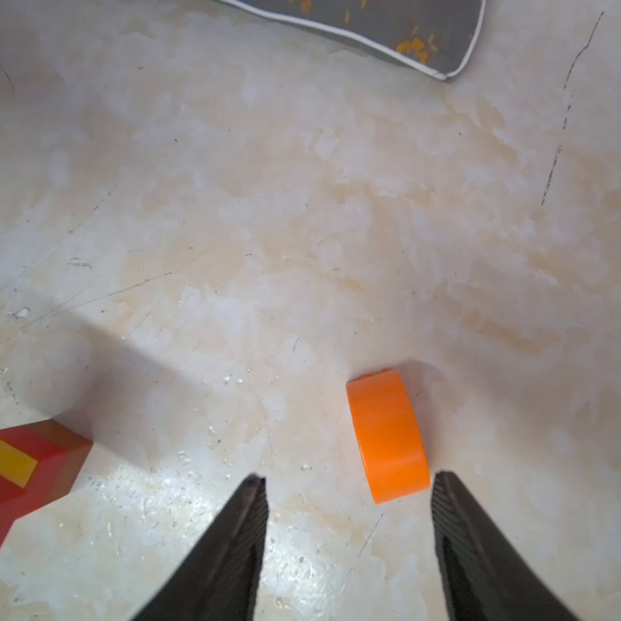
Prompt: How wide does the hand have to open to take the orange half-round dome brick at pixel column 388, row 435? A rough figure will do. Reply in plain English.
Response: In reality, the orange half-round dome brick at pixel column 388, row 435 is 3cm wide.

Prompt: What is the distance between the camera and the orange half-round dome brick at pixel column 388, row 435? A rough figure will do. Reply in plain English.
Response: The z-distance from the camera to the orange half-round dome brick at pixel column 388, row 435 is 18cm.

